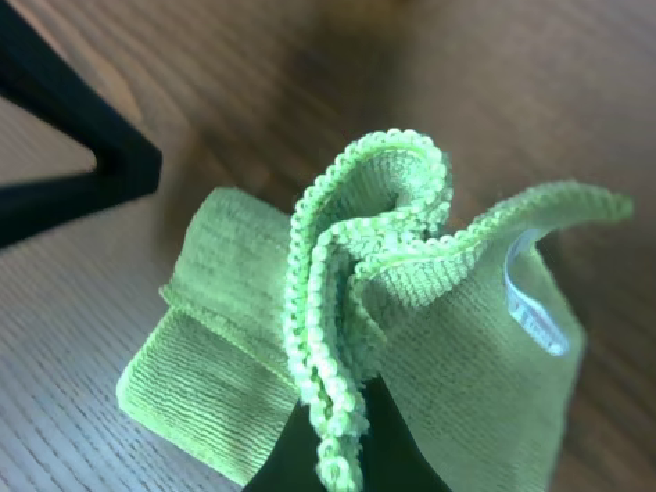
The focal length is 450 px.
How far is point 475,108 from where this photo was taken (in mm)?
229

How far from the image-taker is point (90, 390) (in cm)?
20.1

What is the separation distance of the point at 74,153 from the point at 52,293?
0.240ft

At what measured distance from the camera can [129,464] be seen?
0.630 ft

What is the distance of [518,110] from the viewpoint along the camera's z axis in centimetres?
22.8

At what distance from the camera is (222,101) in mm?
238

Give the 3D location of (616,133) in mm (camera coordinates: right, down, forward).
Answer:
(146, -57, 222)

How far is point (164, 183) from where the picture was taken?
0.23 meters

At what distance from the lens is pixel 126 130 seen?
5.10 inches

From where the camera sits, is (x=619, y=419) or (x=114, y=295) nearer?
(x=619, y=419)

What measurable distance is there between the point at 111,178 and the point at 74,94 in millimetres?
26

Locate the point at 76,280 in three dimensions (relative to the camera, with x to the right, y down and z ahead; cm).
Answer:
(-11.9, 1.6, 21.5)

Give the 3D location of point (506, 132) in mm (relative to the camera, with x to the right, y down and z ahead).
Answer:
(91, -58, 225)

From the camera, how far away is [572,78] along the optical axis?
23.2 cm

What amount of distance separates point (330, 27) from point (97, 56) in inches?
5.14

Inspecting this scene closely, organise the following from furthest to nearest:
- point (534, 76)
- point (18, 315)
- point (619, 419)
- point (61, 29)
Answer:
1. point (61, 29)
2. point (534, 76)
3. point (18, 315)
4. point (619, 419)

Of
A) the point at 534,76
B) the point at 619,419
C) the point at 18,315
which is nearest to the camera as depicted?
the point at 619,419

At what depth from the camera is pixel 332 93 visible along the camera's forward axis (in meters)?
0.24

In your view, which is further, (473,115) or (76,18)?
(76,18)

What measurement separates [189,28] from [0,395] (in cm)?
20.7

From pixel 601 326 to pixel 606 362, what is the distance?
0.051 ft

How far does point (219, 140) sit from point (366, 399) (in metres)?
0.18

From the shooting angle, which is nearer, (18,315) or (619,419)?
(619,419)
